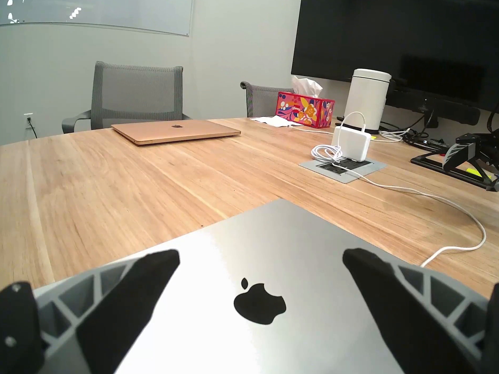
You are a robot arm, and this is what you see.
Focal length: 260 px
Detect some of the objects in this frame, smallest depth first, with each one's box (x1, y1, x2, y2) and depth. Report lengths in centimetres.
rose gold laptop: [111, 119, 241, 145], 60.3 cm
white power adapter: [332, 126, 371, 162], 64.3 cm
white charging cable: [300, 111, 487, 267], 70.0 cm
white cylindrical canister: [344, 69, 391, 131], 92.8 cm
red tissue box: [276, 91, 335, 128], 103.0 cm
white paper: [251, 116, 302, 127], 104.6 cm
white paper: [292, 75, 323, 98], 107.1 cm
gray mesh chair: [240, 81, 293, 117], 117.8 cm
gray mesh chair: [62, 61, 184, 133], 122.4 cm

